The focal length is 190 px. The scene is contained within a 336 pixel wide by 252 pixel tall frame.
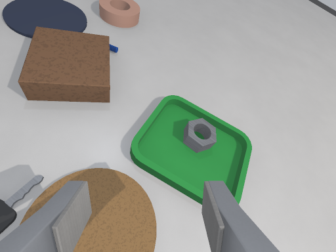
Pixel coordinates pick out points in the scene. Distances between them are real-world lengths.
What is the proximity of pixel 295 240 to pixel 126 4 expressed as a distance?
395mm

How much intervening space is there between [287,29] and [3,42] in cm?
59.0

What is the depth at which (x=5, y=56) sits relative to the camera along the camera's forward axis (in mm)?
215

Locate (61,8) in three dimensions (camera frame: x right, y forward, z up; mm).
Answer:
(-161, 284, 178)

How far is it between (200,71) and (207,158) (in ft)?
0.487

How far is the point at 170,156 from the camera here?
7.75 inches

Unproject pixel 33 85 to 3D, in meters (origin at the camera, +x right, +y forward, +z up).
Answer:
(-0.127, 0.177, 0.039)

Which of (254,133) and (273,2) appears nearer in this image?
(254,133)

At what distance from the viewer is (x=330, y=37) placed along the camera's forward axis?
21.29 inches

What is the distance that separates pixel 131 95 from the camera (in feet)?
0.762

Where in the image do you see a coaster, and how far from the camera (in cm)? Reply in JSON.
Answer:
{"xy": [112, 212], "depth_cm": 15.4}

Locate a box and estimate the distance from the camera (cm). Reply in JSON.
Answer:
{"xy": [66, 67], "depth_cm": 19.4}

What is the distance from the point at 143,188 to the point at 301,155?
217mm

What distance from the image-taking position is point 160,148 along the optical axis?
0.199 m

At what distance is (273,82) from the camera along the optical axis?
332 millimetres

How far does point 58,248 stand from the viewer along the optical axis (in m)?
0.075

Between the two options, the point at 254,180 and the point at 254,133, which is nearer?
the point at 254,180

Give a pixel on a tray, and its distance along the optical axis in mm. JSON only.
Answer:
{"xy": [184, 159], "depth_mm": 200}

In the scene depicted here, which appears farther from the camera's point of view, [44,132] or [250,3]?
[250,3]

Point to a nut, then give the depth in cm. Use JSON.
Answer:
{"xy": [203, 131], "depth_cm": 21.8}

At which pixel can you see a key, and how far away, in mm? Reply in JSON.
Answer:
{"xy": [8, 205], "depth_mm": 140}

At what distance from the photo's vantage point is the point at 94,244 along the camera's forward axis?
14.0 cm
